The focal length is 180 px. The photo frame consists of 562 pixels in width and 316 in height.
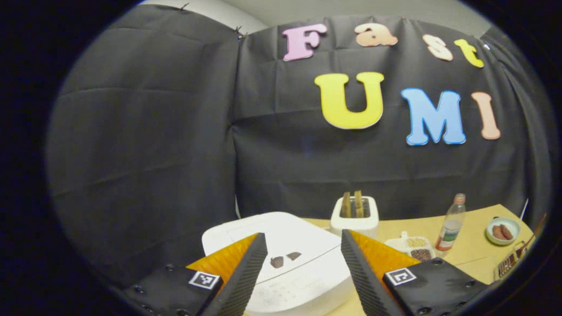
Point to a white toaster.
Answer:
[355, 213]

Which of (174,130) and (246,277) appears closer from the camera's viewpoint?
(246,277)

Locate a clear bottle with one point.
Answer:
(451, 222)

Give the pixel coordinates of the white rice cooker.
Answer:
(282, 270)

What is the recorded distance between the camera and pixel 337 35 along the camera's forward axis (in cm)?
72.3

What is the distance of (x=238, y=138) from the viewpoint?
1043 millimetres

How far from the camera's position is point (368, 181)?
72.0cm

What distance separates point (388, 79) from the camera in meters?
0.63

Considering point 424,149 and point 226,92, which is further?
point 226,92

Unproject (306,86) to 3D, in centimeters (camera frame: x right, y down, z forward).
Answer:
(12.4, -42.8, 83.0)

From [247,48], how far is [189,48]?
0.47 metres

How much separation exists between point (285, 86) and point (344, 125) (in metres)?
0.42

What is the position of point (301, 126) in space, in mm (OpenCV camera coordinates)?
(103, -180, 850)

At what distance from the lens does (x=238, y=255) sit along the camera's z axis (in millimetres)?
106

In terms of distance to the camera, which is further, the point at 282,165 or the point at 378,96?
the point at 282,165

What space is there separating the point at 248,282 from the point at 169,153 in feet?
2.80

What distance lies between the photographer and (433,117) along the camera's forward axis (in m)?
0.55

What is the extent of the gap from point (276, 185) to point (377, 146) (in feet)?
1.88

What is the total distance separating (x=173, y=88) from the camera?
714 mm

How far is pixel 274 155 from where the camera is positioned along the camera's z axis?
3.045 ft
